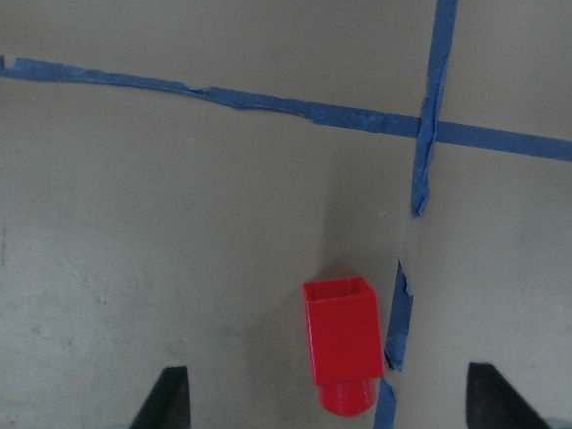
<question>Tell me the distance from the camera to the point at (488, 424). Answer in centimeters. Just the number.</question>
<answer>12.9</answer>
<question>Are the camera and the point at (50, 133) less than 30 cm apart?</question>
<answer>yep</answer>
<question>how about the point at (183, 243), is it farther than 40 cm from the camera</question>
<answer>nope</answer>
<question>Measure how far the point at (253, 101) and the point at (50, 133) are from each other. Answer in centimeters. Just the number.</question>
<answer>9.5</answer>
